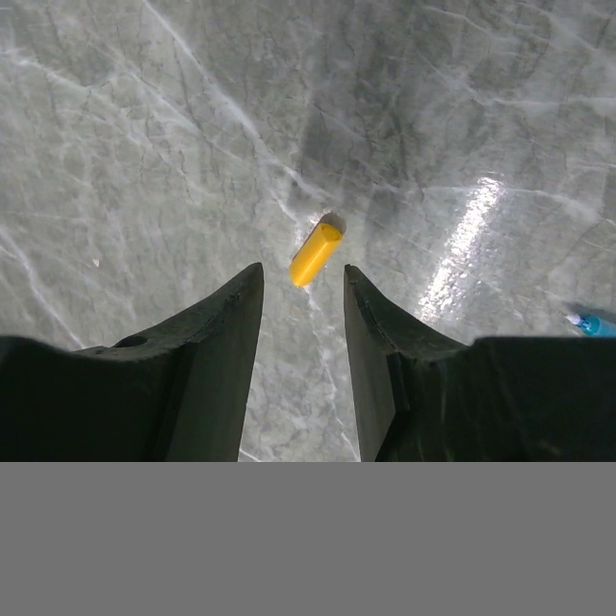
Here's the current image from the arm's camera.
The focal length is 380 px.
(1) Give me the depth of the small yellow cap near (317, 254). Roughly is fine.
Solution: 6 inches.
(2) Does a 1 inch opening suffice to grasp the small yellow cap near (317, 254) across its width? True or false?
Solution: True.
